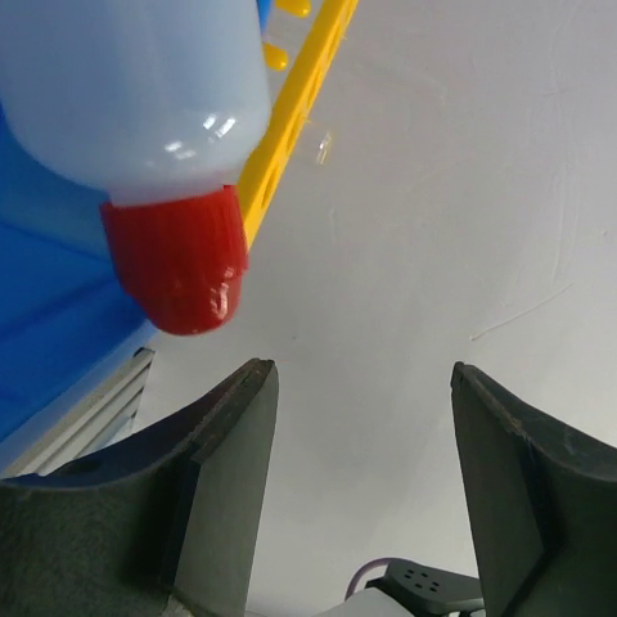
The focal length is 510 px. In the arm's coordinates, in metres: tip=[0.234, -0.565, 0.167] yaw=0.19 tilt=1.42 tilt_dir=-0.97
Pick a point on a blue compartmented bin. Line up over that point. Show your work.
Blue compartmented bin: pixel (52, 321)
Where the gripper would land: (104, 290)
Gap right in the picture ≈ -0.002 m
Gap up in the picture ≈ 0.019 m (measured in the arm's xy plane; from this camera angle, the point appears below the landing spot)
Picture right, in the arm's axes = (cos(yaw), sin(yaw)) = (cos(0.19), sin(0.19)) = (0.982, 0.189)
Picture up, in the arm's axes = (-sin(yaw), cos(yaw)) = (-0.189, 0.982)
Move = gap right × picture right + gap up × picture up = -0.002 × (0.982, 0.189) + 0.019 × (-0.189, 0.982) = (-0.006, 0.018) m
Goal = tip + move = (0.234, -0.565) + (-0.006, 0.018) = (0.228, -0.547) m
Length of the move = √((-0.006)² + 0.018²) = 0.019 m
Lined up to begin with (within 0.02 m)? 0.019 < 0.02, so yes
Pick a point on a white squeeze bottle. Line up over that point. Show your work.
White squeeze bottle: pixel (136, 97)
Where the gripper would land: (104, 290)
Gap right in the picture ≈ 0.056 m
Gap up in the picture ≈ 0.021 m
Picture right, in the arm's axes = (cos(yaw), sin(yaw)) = (cos(0.19), sin(0.19)) = (0.982, 0.189)
Picture up, in the arm's axes = (-sin(yaw), cos(yaw)) = (-0.189, 0.982)
Move = gap right × picture right + gap up × picture up = 0.056 × (0.982, 0.189) + 0.021 × (-0.189, 0.982) = (0.051, 0.031) m
Goal = tip + move = (0.234, -0.565) + (0.051, 0.031) = (0.285, -0.534) m
Length of the move = √(0.051² + 0.031²) = 0.060 m
Lined up to begin with (within 0.02 m)? 0.060 ≥ 0.02, so no
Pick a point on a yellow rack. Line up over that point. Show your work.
Yellow rack: pixel (265, 166)
Where the gripper would land: (104, 290)
Gap right in the picture ≈ 0.026 m
Gap up in the picture ≈ -0.095 m (measured in the arm's xy plane; from this camera angle, the point appears above the landing spot)
Picture right, in the arm's axes = (cos(yaw), sin(yaw)) = (cos(0.19), sin(0.19)) = (0.982, 0.189)
Picture up, in the arm's axes = (-sin(yaw), cos(yaw)) = (-0.189, 0.982)
Move = gap right × picture right + gap up × picture up = 0.026 × (0.982, 0.189) + (-0.095) × (-0.189, 0.982) = (0.043, -0.088) m
Goal = tip + move = (0.234, -0.565) + (0.043, -0.088) = (0.277, -0.653) m
Length of the move = √(0.043² + (-0.088)²) = 0.098 m
Lined up to begin with (within 0.02 m)? 0.098 ≥ 0.02, so no
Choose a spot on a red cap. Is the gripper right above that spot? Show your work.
Red cap: pixel (180, 251)
Where the gripper would land: (104, 290)
Gap right in the picture ≈ 0.026 m
Gap up in the picture ≈ 0.017 m
Picture right, in the arm's axes = (cos(yaw), sin(yaw)) = (cos(0.19), sin(0.19)) = (0.982, 0.189)
Picture up, in the arm's axes = (-sin(yaw), cos(yaw)) = (-0.189, 0.982)
Move = gap right × picture right + gap up × picture up = 0.026 × (0.982, 0.189) + 0.017 × (-0.189, 0.982) = (0.022, 0.022) m
Goal = tip + move = (0.234, -0.565) + (0.022, 0.022) = (0.256, -0.543) m
Length of the move = √(0.022² + 0.022²) = 0.031 m
Lined up (within 0.02 m)? 0.031 ≥ 0.02, so no
